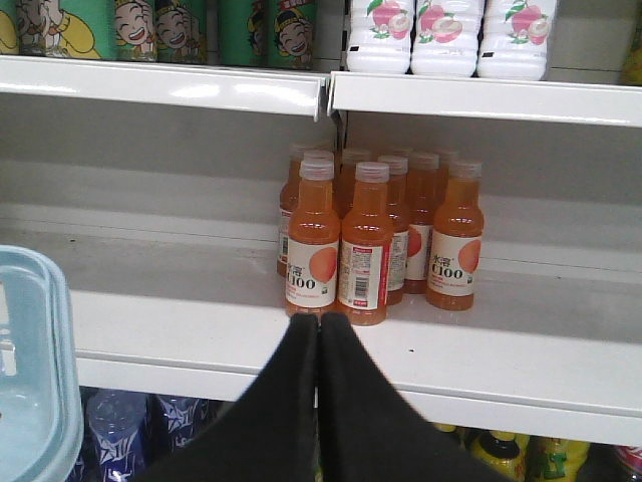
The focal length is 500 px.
* **planar TCP move to the light blue basket (cm; use signs: + is left and down):** 15.0, 14.2
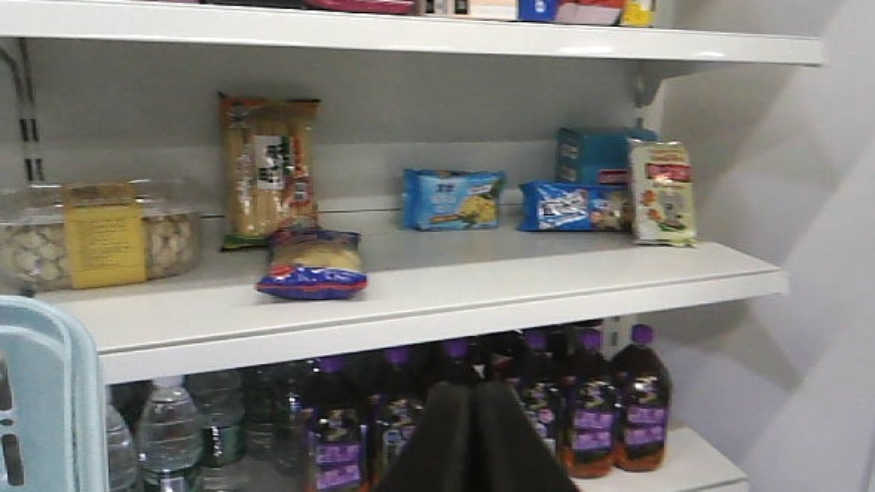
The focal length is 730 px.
* **planar TCP move to the light blue basket (cm; use signs: + is left and down):** 19.5, 14.9
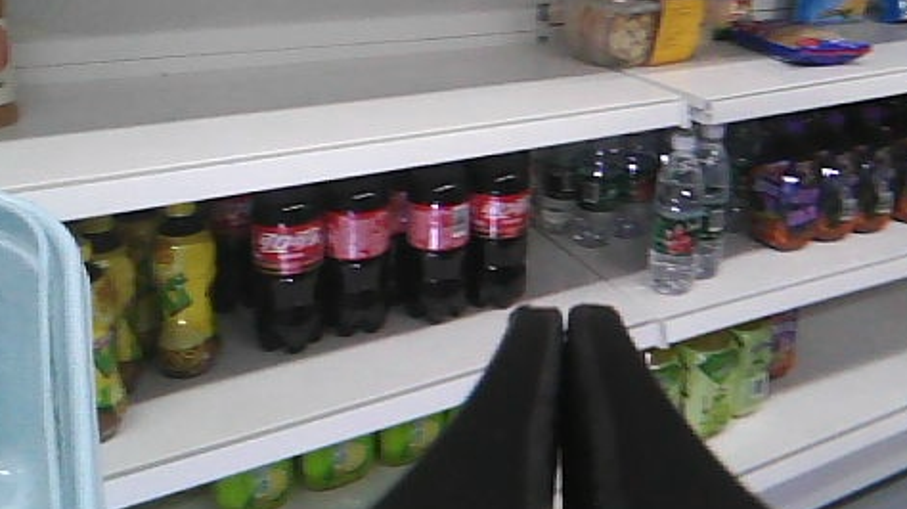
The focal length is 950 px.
* **planar TCP move to the light blue basket (cm; use signs: + is left and down):** 19.2, 17.7
